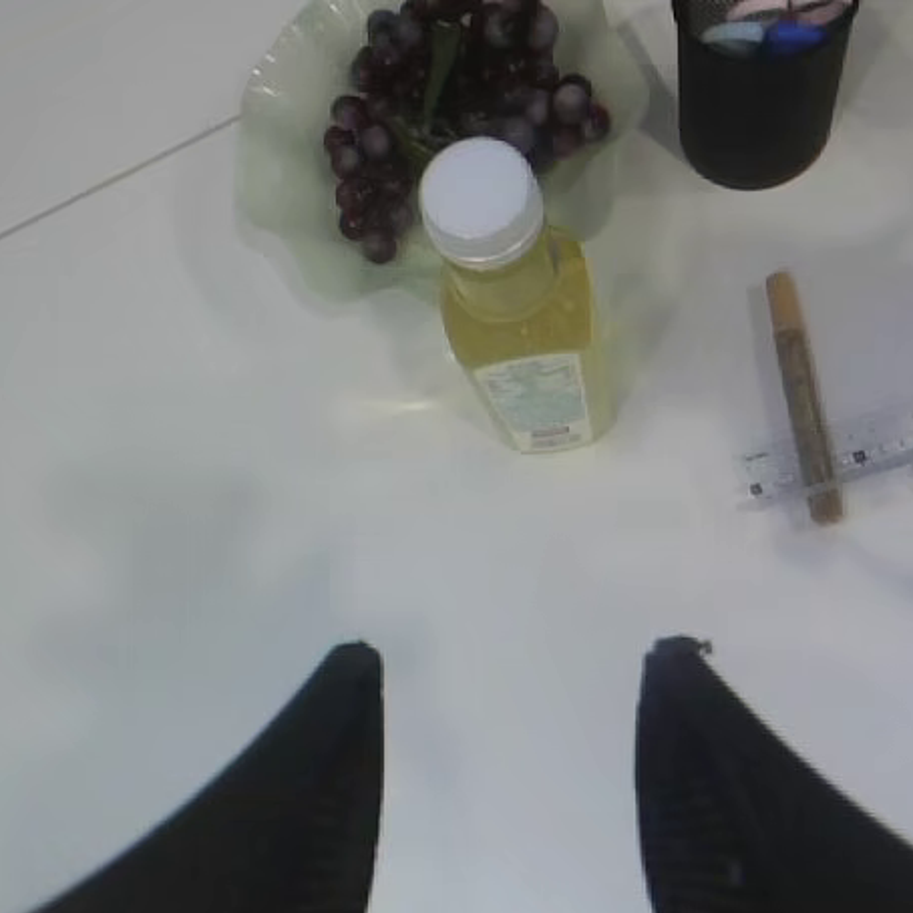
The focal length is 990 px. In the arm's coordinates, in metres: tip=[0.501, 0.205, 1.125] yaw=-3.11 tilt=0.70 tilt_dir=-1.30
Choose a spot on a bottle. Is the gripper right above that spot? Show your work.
Bottle: pixel (517, 310)
Where the gripper would land: (649, 756)
Gap right in the image ≈ -0.035 m
Gap up in the image ≈ 0.155 m
Image right, in the arm's axes = (cos(yaw), sin(yaw)) = (cos(-3.11), sin(-3.11)) = (-1.000, -0.032)
Image up, in the arm's axes = (-sin(yaw), cos(yaw)) = (0.032, -1.000)
Move = gap right × image right + gap up × image up = -0.035 × (-1.000, -0.032) + 0.155 × (0.032, -1.000) = (0.040, -0.154) m
Goal = tip + move = (0.501, 0.205) + (0.040, -0.154) = (0.541, 0.051) m
Length of the move = √(0.040² + (-0.154)²) = 0.159 m
Lined up (within 0.02 m)? 0.159 ≥ 0.02, so no
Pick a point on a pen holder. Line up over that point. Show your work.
Pen holder: pixel (755, 121)
Where the gripper would land: (649, 756)
Gap right in the image ≈ 0.063 m
Gap up in the image ≈ 0.288 m
Image right, in the arm's axes = (cos(yaw), sin(yaw)) = (cos(-3.11), sin(-3.11)) = (-1.000, -0.032)
Image up, in the arm's axes = (-sin(yaw), cos(yaw)) = (0.032, -1.000)
Move = gap right × image right + gap up × image up = 0.063 × (-1.000, -0.032) + 0.288 × (0.032, -1.000) = (-0.054, -0.290) m
Goal = tip + move = (0.501, 0.205) + (-0.054, -0.290) = (0.447, -0.085) m
Length of the move = √((-0.054)² + (-0.290)²) = 0.295 m
Lined up already (within 0.02 m)? 0.295 ≥ 0.02, so no
